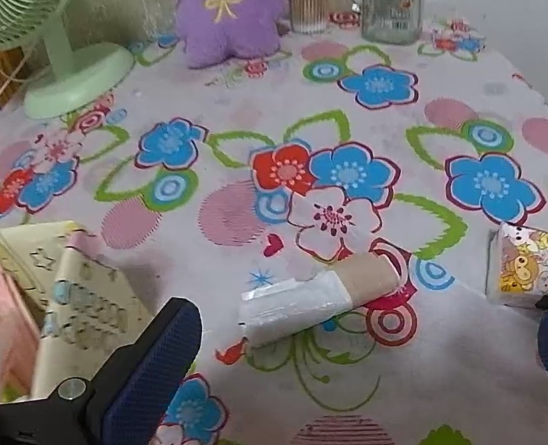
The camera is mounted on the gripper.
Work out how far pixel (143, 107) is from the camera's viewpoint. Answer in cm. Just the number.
43.2
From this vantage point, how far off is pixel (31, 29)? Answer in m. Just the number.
0.366
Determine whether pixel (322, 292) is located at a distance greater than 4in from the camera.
Yes
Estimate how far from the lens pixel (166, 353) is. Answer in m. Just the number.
0.101
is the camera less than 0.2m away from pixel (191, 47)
No
